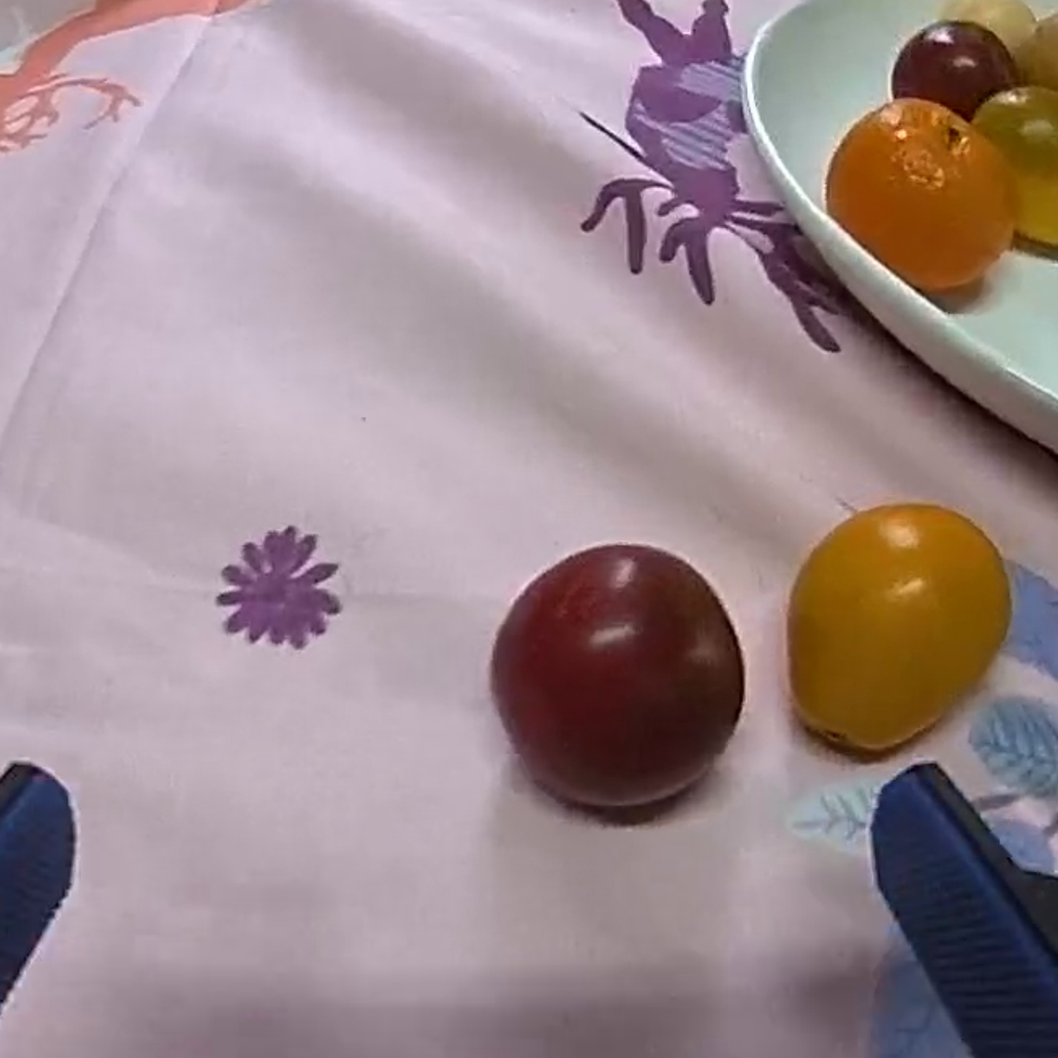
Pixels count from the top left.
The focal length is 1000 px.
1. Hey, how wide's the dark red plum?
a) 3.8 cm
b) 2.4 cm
a
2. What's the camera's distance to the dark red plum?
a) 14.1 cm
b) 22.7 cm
a
